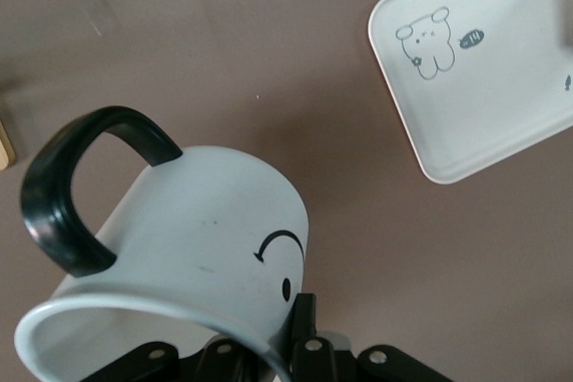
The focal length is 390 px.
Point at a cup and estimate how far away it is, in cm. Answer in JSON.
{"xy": [195, 260], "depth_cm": 12.6}
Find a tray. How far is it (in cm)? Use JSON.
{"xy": [487, 75], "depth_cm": 42.2}
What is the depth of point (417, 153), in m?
0.436
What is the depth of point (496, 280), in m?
0.511
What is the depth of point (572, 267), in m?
0.518
